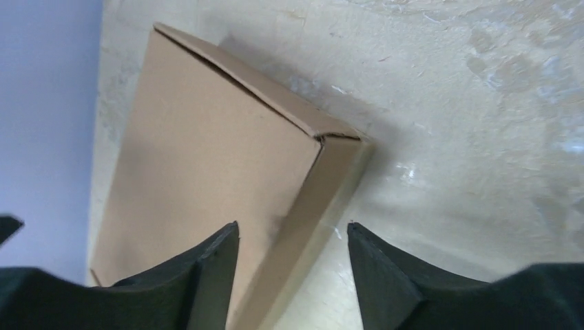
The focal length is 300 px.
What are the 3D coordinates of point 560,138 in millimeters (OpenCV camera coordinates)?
(123, -14, 138)

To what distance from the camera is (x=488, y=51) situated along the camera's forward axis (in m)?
0.153

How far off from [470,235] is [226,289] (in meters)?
0.131

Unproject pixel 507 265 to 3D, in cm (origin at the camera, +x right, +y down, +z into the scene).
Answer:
(10.8, 4.9, 15.2)

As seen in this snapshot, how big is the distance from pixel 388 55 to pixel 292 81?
7.4 cm

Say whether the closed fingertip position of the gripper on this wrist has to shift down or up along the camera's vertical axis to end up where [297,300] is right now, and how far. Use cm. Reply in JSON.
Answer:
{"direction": "down", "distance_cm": 7.6}

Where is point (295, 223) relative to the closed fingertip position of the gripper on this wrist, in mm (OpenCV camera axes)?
(1, 4, 17)

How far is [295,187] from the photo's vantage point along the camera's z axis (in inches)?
5.92

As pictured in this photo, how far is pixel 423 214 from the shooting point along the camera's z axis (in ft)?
0.575

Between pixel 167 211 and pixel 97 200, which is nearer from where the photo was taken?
pixel 167 211

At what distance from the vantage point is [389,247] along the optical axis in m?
0.100

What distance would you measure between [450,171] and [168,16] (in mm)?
321

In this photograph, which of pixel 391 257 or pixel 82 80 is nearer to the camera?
pixel 391 257

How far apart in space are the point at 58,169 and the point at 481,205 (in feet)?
1.757

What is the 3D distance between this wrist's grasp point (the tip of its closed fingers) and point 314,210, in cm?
2.7

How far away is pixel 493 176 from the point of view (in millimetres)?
154

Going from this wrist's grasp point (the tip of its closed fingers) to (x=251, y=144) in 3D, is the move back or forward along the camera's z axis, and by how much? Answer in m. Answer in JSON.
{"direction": "forward", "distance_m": 0.020}

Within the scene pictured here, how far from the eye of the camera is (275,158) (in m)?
0.158

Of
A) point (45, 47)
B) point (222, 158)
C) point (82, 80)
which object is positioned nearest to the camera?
point (222, 158)

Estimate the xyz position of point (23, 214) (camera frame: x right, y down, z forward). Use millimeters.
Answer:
(-391, 65, 421)

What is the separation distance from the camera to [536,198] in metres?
0.144

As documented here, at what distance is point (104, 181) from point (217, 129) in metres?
0.337

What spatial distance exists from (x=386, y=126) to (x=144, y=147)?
0.612 feet

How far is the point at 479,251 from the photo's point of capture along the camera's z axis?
15.9cm

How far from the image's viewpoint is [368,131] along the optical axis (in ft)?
0.635

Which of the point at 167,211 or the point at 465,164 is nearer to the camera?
the point at 465,164

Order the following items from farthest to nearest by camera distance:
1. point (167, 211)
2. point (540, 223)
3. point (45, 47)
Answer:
point (45, 47)
point (167, 211)
point (540, 223)
